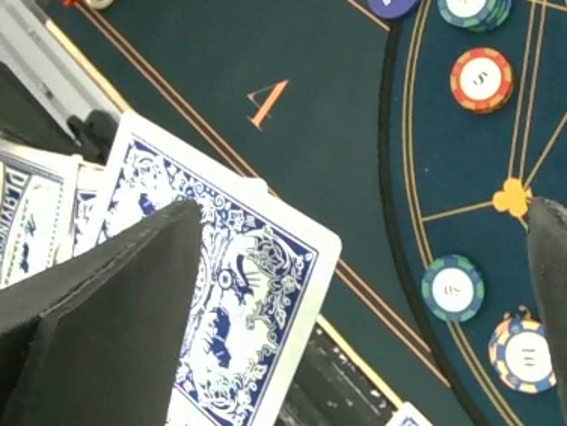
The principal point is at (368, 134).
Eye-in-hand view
Input: Give me the signed offset of the red-orange chip from the camera along each of the axes x right, y down, z forward, in mm.
Output: (72, -35, 417)
